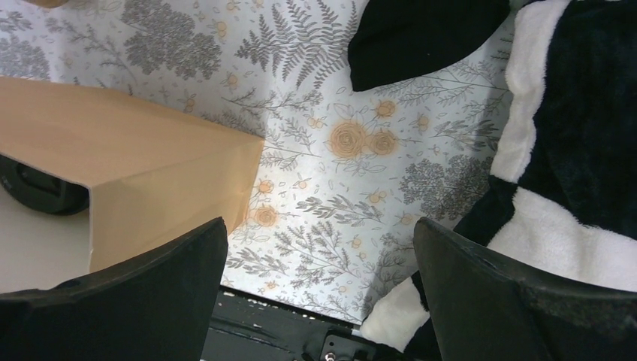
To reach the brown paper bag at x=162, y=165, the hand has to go left.
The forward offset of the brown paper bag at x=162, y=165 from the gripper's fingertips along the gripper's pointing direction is 2in.
